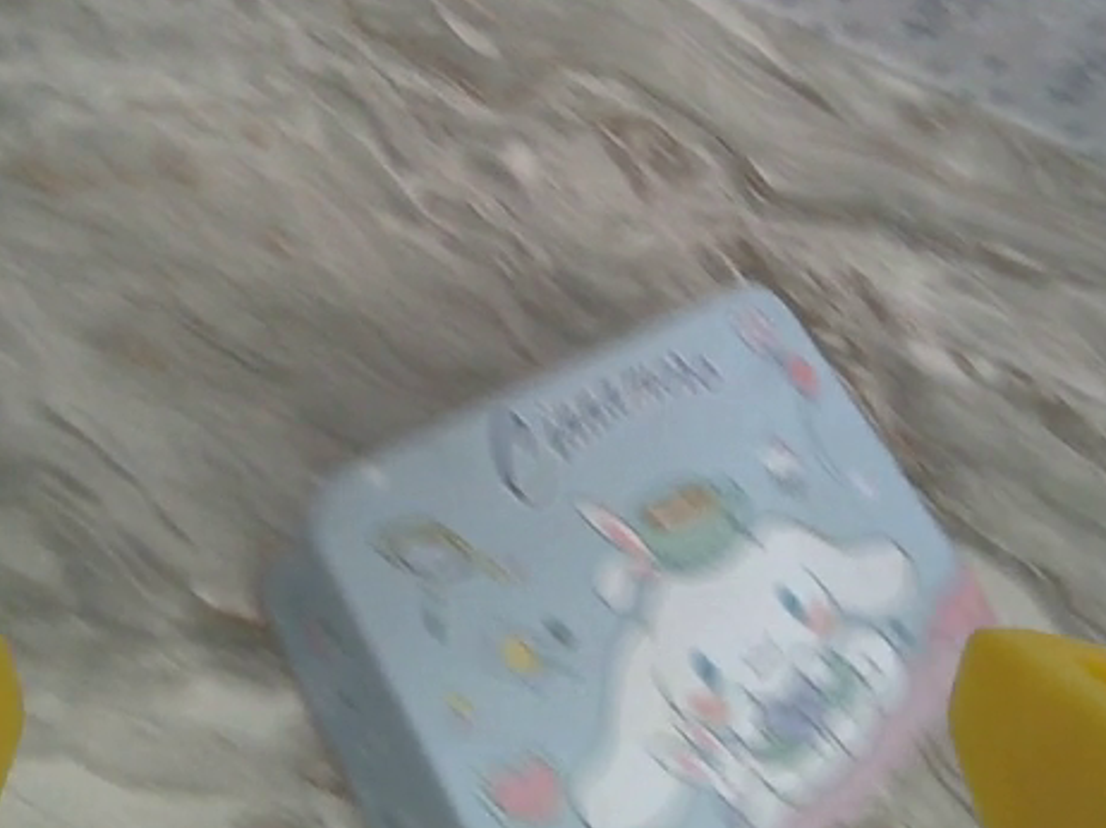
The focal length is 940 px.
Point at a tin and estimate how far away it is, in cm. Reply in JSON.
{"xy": [649, 616], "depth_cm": 22.9}
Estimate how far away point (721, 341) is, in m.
0.280
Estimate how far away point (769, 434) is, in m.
0.271
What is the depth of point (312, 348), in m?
0.314
